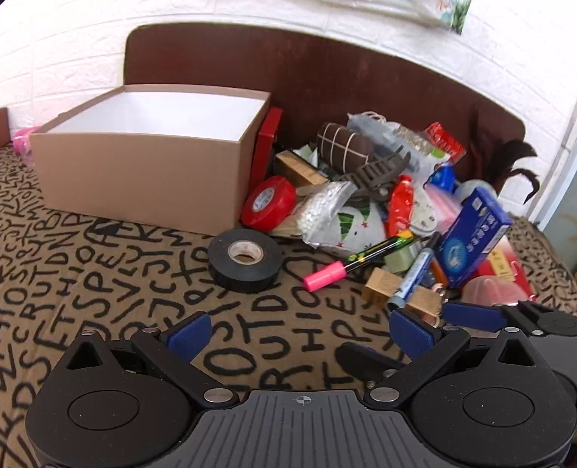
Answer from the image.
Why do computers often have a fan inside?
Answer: A fan moves air through the computer to keep its parts from overheating.
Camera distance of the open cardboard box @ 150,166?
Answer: 10.6 in
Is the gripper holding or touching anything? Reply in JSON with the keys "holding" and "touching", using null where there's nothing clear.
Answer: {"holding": null, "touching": null}
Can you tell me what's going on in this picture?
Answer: A black gripper reaches over a brown patterned surface with an open box on the left, a black ring-shaped roll in the middle and a jumbled pile of colourful small items on the right.
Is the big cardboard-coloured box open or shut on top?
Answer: Open
